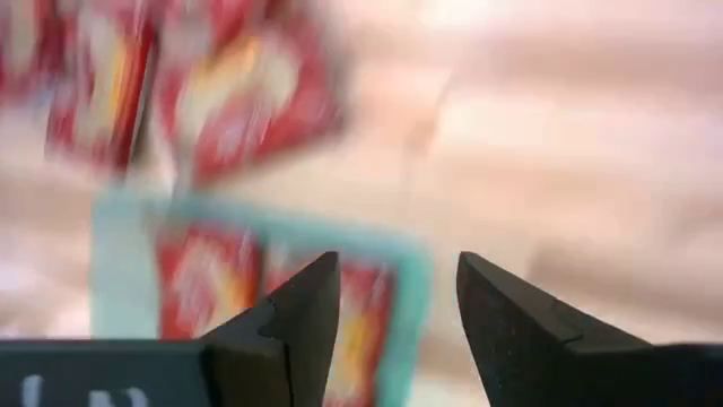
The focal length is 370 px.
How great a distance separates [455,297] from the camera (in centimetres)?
27.5

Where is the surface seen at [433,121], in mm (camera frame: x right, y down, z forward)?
(50, -60, 261)

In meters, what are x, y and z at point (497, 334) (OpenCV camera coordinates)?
(0.029, 0.028, 0.078)

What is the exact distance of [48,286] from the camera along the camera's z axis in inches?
15.97

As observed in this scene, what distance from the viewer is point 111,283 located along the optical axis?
37.5cm

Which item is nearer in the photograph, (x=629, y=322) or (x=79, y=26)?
(x=629, y=322)

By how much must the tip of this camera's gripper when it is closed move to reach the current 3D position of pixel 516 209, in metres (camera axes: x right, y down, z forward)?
(0.094, -0.015, 0.141)

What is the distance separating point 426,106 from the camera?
26.1 cm

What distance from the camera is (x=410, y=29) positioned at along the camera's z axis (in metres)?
0.257

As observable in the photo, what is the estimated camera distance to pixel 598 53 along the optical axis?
0.223 meters

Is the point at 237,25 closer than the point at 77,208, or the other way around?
the point at 237,25

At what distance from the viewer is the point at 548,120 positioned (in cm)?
23.9

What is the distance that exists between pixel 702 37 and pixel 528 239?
5.83 inches

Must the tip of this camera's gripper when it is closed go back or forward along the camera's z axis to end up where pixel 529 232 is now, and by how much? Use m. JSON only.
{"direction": "forward", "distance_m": 0.141}

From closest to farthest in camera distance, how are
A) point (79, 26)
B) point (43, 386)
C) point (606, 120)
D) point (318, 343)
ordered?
point (43, 386) → point (318, 343) → point (606, 120) → point (79, 26)

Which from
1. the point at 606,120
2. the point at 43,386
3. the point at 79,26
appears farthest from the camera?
the point at 79,26

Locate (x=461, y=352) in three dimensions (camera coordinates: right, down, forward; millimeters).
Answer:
(75, 112, 279)

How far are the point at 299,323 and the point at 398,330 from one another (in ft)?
0.802

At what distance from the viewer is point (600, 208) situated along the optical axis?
234 millimetres

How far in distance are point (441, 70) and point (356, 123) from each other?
0.071 metres

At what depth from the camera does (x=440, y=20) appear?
0.252 metres

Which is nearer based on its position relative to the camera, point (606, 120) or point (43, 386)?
point (43, 386)

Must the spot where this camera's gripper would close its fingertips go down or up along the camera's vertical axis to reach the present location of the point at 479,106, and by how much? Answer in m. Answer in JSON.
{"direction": "up", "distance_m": 0.086}

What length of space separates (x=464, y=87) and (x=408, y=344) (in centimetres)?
19.9

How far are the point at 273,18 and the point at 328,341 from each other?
24.8 centimetres

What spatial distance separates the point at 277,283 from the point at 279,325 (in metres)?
0.240

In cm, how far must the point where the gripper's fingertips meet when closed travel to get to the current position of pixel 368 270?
18.4
